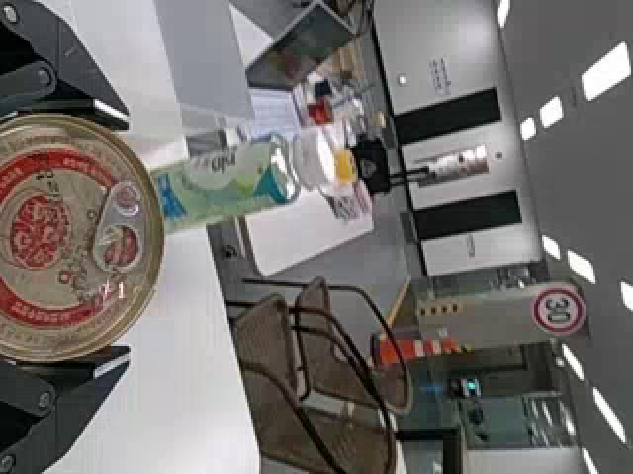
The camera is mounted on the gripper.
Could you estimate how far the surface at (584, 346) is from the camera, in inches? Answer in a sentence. Seen from the camera, the surface at (584, 346) lies at a depth of 255.9 inches.
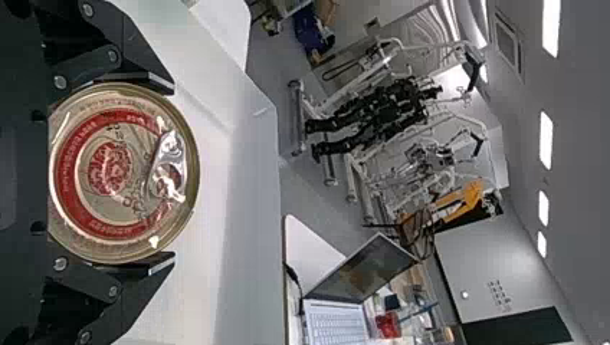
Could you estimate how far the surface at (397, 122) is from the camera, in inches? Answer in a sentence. Seen from the camera, the surface at (397, 122) lies at a depth of 124.7 inches.
